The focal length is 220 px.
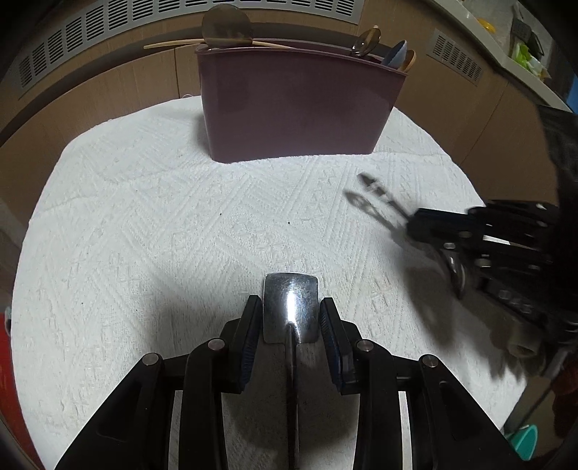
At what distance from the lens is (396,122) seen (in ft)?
0.956

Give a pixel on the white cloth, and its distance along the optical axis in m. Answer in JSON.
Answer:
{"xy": [144, 216], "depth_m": 0.146}

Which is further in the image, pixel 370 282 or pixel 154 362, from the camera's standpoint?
pixel 370 282

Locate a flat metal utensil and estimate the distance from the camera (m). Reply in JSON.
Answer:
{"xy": [290, 307], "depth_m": 0.117}

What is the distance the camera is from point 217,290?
0.416 ft

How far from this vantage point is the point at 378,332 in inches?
4.88

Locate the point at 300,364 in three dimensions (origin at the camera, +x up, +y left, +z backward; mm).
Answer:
(-66, -6, -109)

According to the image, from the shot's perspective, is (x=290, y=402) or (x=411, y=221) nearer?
(x=290, y=402)

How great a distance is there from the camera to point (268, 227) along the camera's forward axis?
0.508ft

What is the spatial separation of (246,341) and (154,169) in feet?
0.595

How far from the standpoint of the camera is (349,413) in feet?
0.314

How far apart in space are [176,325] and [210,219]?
0.077 meters

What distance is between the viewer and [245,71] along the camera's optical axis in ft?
0.392

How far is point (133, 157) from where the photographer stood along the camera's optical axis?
18.1 cm

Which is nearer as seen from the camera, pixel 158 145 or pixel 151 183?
pixel 151 183

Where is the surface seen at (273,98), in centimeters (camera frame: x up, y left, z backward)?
(11.2, 1.3, -14.6)

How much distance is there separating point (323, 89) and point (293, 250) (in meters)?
0.130

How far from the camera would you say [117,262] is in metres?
0.124

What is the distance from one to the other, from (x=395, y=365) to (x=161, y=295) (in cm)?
13.1
